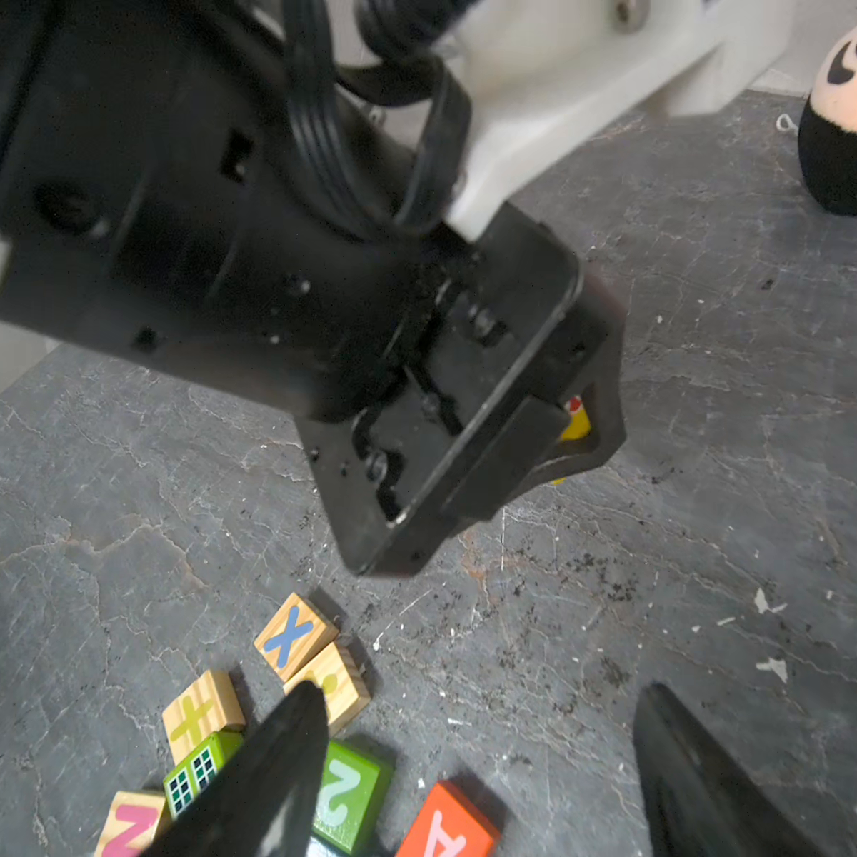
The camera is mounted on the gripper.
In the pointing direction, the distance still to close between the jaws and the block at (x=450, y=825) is 39 mm.
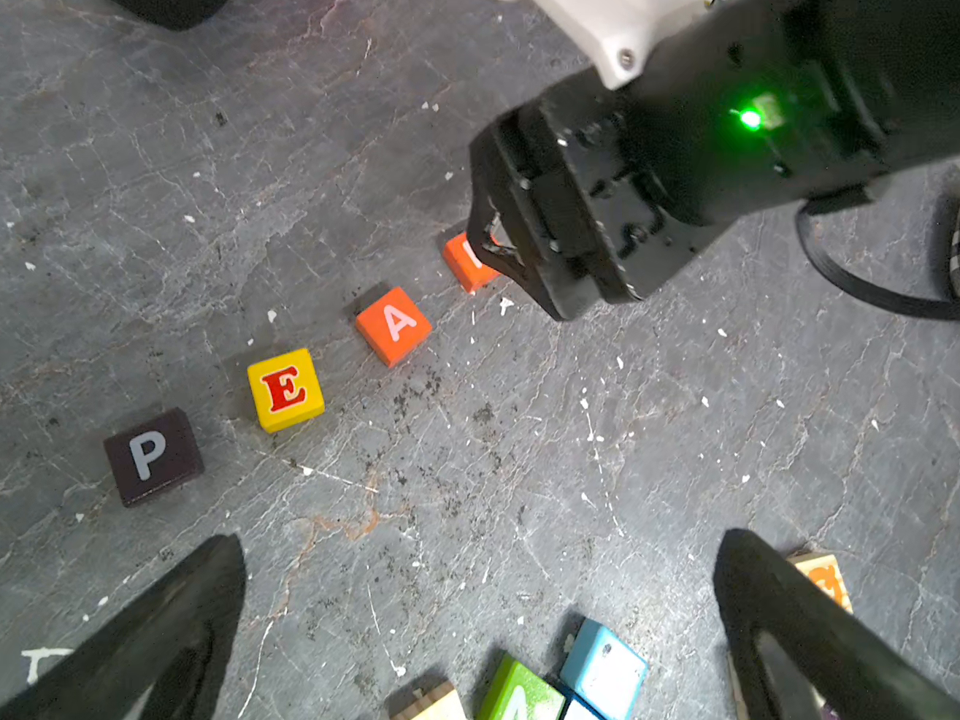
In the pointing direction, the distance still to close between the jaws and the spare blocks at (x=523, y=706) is 53 mm.
